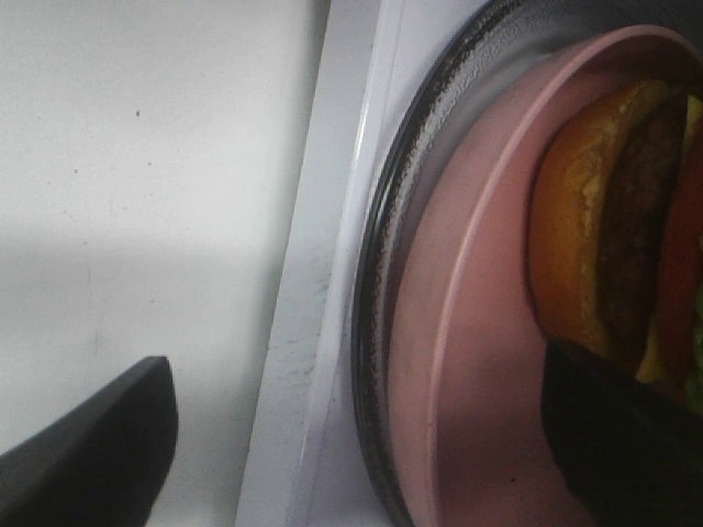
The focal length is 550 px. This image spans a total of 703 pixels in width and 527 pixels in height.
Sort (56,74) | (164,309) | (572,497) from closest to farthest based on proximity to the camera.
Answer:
(572,497) → (56,74) → (164,309)

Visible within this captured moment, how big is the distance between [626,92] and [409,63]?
79mm

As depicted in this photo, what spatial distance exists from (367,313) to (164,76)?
0.093 meters

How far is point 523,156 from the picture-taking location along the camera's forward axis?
0.193 m

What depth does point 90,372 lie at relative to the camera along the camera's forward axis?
0.163 metres

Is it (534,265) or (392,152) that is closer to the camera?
(392,152)

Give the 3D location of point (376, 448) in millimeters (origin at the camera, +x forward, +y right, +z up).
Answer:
(167, 7, -62)

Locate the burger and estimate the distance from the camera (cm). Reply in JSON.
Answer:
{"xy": [599, 243], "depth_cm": 18.1}

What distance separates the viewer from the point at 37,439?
0.078 m

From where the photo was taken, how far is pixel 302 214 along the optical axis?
0.175m

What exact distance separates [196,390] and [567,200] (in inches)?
5.47

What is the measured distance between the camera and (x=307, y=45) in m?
0.191

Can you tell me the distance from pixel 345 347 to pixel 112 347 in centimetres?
7.0

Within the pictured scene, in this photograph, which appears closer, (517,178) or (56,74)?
(56,74)

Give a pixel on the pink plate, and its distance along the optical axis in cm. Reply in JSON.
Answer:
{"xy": [472, 331], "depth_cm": 19.4}

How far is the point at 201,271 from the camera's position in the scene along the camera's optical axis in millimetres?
180

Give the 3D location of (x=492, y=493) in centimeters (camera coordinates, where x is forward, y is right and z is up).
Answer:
(20.7, 5.3, -9.4)

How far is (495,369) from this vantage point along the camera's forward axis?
204mm

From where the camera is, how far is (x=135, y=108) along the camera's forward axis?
161 millimetres
